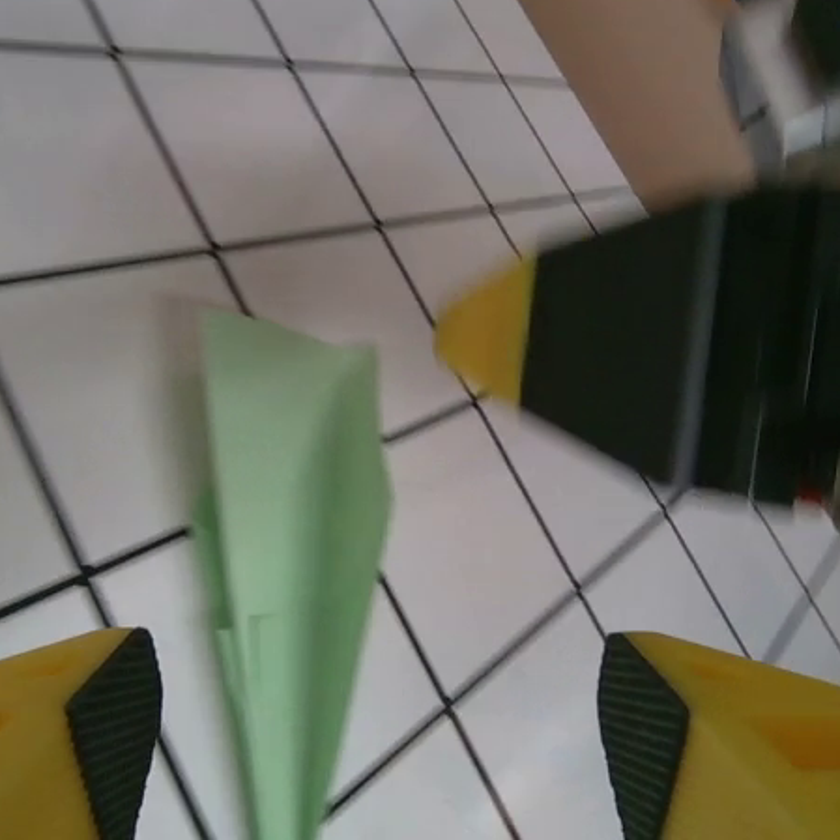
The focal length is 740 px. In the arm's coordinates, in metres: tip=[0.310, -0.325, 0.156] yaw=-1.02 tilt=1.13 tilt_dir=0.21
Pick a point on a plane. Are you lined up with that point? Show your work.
Plane: at (289, 524)
Where the gripper would land if lowered straight down: (53, 762)
Offset right in the image: about 0.065 m
Offset up in the image: about 0.082 m
Image right, in the arm's axes = (cos(yaw), sin(yaw)) = (cos(-1.02), sin(-1.02)) = (0.523, -0.852)
Image up, in the arm's axes = (-sin(yaw), cos(yaw)) = (0.852, 0.523)
Move = offset right * image right + offset up * image up = 0.065 * (0.523, -0.852) + 0.082 * (0.852, 0.523) = (0.104, -0.012) m
New position = tip + move = (0.310, -0.325) + (0.104, -0.012) = (0.414, -0.337) m
Distance to move = sqrt(0.104^2 + (-0.012)^2) = 0.105 m
Lined up (within 0.02 m)? 0.105 >= 0.02, so no
